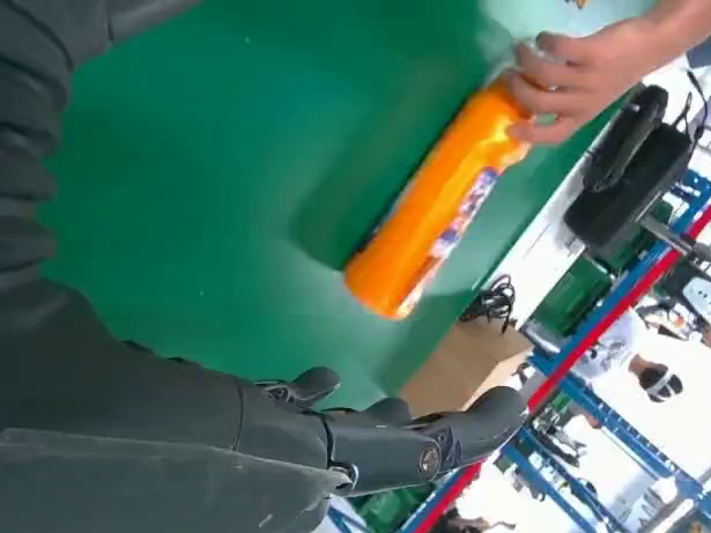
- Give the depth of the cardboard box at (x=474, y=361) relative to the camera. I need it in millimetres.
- Approx. 846 millimetres.
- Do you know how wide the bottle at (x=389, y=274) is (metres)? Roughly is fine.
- Approx. 0.07 metres.
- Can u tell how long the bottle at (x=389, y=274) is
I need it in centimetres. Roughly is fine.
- Approx. 23 centimetres.
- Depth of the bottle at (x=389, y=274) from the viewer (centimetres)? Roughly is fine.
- Approx. 47 centimetres.
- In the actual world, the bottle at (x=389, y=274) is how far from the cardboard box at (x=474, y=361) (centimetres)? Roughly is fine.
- Approx. 42 centimetres.
